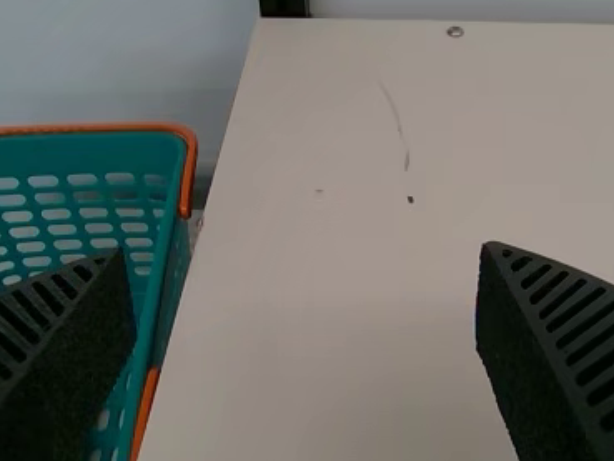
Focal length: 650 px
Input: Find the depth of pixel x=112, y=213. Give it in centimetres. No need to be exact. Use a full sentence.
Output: Pixel x=112, y=213 is at a depth of 59 cm.
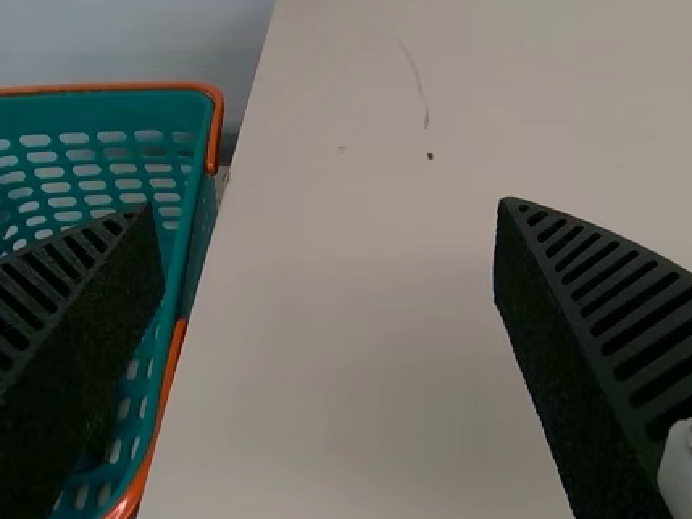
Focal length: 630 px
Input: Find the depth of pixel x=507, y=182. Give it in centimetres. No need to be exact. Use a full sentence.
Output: Pixel x=507, y=182 is at a depth of 39 cm.
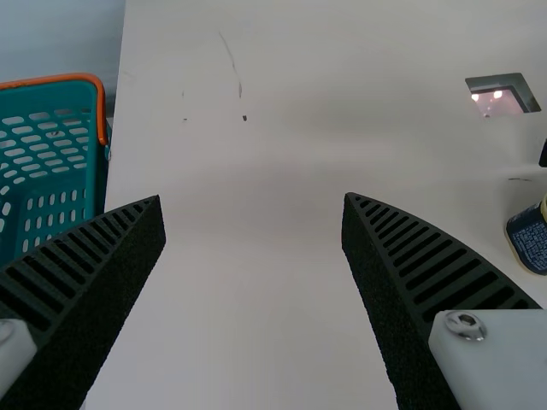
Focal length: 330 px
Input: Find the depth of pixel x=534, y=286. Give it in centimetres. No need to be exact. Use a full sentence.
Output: Pixel x=534, y=286 is at a depth of 26 cm.
